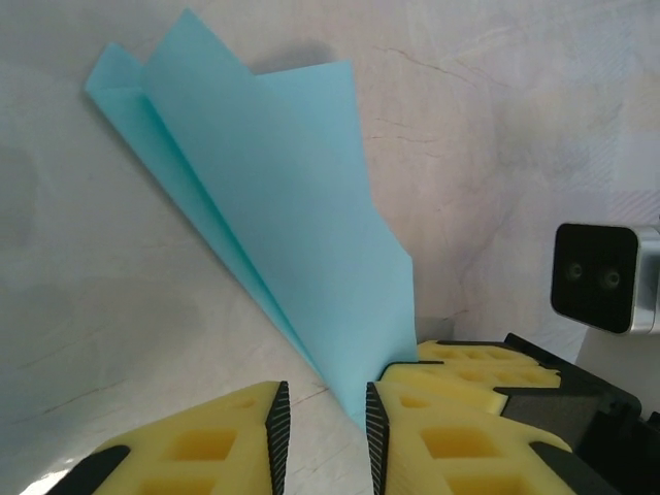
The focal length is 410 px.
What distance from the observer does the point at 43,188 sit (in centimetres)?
8.3

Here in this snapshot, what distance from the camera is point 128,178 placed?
0.094m

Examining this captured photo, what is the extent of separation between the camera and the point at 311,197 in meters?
0.115

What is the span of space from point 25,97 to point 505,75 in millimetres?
213

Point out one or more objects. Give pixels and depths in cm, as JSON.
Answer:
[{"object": "plane", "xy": [279, 228], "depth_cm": 11.3}]

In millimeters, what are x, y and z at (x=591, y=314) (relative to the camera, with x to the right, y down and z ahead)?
(108, 26, 162)

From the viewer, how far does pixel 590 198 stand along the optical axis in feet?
1.065

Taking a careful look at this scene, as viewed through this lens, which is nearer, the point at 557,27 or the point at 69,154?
the point at 69,154

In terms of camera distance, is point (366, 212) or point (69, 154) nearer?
point (69, 154)

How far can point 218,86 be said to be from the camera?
9.5cm

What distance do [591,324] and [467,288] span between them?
5.6cm

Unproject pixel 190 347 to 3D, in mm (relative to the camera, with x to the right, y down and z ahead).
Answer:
(-36, 26, 108)

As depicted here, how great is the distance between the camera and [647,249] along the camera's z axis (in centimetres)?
14.2

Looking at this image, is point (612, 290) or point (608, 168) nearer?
point (612, 290)

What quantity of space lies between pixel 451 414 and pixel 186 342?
6.9 cm

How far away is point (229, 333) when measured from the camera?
116 mm

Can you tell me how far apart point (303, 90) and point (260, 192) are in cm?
3.8

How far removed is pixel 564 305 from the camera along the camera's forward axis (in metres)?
0.175
